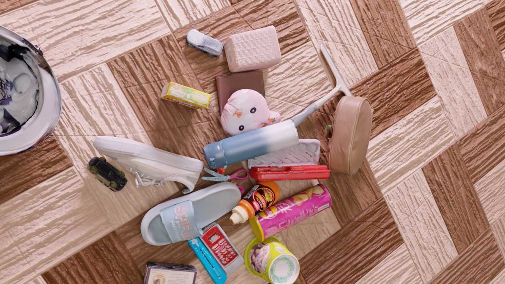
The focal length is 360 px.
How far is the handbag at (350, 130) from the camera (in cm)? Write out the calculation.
Edges: (357, 96), (343, 173)
True span across the view ≈ 20.6 cm
Span in the image = √((357 − 343)² + (173 − 96)²) = 78 px
Depth = focal length × true span / span in the image = 360 × 20.6 / 78 = 95.1 cm
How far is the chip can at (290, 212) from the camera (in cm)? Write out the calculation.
Edges: (253, 231), (329, 192)
True span across the view ≈ 21.9 cm
Span in the image = √((329 − 253)² + (231 − 192)²) = 85 px
Depth = focal length × true span / span in the image = 360 × 21.9 / 85 = 92.8 cm
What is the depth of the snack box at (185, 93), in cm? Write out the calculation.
Edges: (162, 88), (209, 103)
True span across the view ≈ 10.7 cm
Span in the image = √((209 − 162)² + (103 − 88)²) = 49 px
Depth = focal length × true span / span in the image = 360 × 10.7 / 49 = 78.6 cm
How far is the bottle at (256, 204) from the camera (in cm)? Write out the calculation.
Edges: (229, 219), (279, 187)
True span across the view ≈ 14.3 cm
Span in the image = √((279 − 229)² + (219 − 187)²) = 59 px
Depth = focal length × true span / span in the image = 360 × 14.3 / 59 = 87.3 cm
